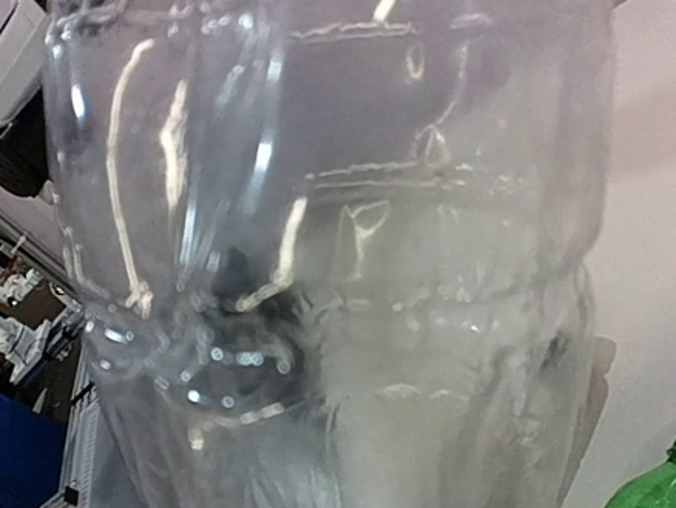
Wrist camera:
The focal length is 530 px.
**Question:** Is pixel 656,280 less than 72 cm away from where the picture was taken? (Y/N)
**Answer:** Y

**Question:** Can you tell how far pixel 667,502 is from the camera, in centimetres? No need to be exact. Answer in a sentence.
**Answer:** It's roughly 24 cm from the lens.

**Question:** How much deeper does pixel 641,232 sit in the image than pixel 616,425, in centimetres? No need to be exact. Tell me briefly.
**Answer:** About 9 cm.

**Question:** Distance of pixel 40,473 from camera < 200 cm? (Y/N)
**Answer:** Y

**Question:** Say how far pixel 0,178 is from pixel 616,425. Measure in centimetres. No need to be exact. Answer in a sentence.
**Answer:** The distance is about 59 cm.

